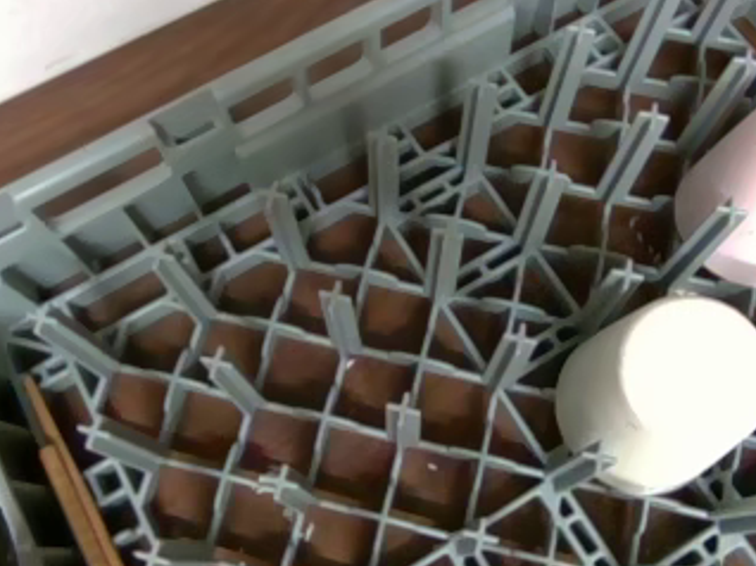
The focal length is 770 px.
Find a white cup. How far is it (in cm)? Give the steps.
Pixel: (664, 384)
Edges: (589, 445), (753, 328)
Apparent size = √((753 − 589)² + (445 − 328)²) = 201 px
True size ≈ 7.7 cm
Depth = focal length × true size ÷ apparent size = 770 × 7.7 ÷ 201 = 29.5 cm
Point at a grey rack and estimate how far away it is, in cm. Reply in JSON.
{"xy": [295, 284], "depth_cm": 39.9}
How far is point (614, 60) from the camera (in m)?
0.430
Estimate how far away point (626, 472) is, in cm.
30.9
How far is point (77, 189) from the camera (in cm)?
36.8
